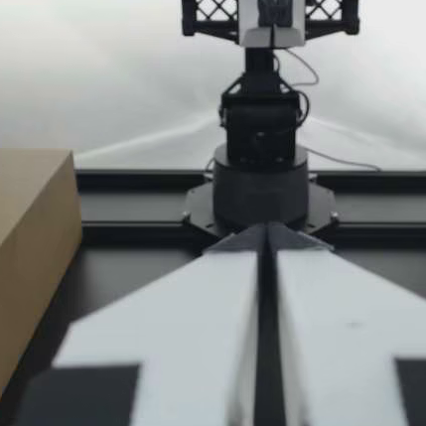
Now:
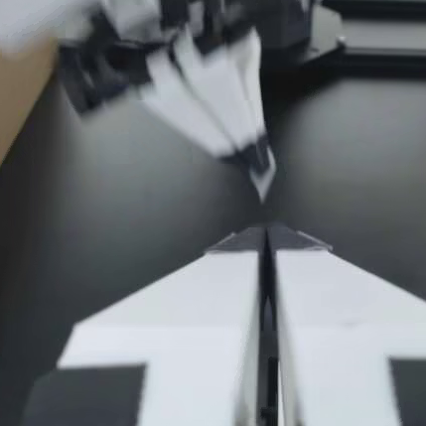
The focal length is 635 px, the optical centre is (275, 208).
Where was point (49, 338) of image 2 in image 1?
out of view
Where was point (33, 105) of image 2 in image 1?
[58, 283]
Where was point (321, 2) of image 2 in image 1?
[315, 179]
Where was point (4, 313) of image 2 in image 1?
out of view
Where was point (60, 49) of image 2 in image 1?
[83, 230]
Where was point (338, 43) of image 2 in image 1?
[332, 219]
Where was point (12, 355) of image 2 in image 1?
out of view
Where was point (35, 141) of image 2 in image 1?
[59, 318]
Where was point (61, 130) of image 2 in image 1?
[83, 307]
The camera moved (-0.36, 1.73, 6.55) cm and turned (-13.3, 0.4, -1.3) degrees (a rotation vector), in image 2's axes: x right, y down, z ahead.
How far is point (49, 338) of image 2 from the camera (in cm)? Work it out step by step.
Same point in image 1: out of view, so can't triangulate
Depth by eye ≈ 40.9 cm
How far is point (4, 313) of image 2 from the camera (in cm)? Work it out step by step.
Same point in image 1: out of view, so can't triangulate
Depth by eye ≈ 42.4 cm
